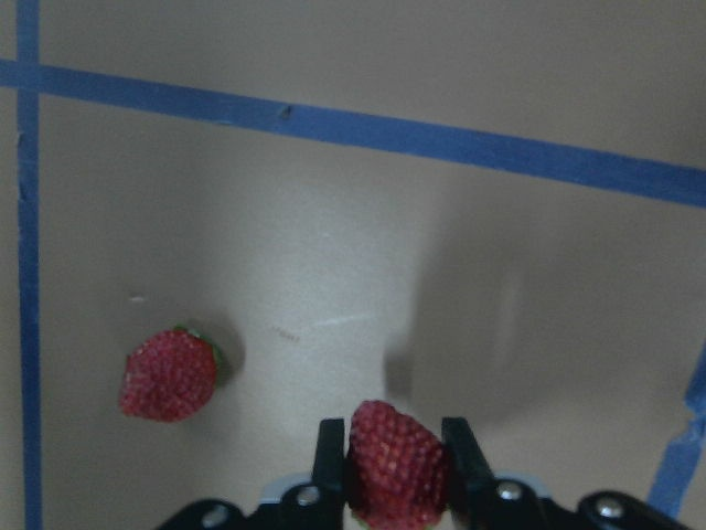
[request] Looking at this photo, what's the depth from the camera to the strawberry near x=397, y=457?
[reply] 13.0 centimeters
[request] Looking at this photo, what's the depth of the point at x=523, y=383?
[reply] 15.9 centimeters
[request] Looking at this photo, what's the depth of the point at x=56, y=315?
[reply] 20.2 centimeters
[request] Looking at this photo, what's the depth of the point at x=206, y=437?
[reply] 19.5 centimeters
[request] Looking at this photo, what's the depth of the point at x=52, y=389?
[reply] 21.1 centimeters
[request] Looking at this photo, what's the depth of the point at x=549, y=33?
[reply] 13.7 centimeters
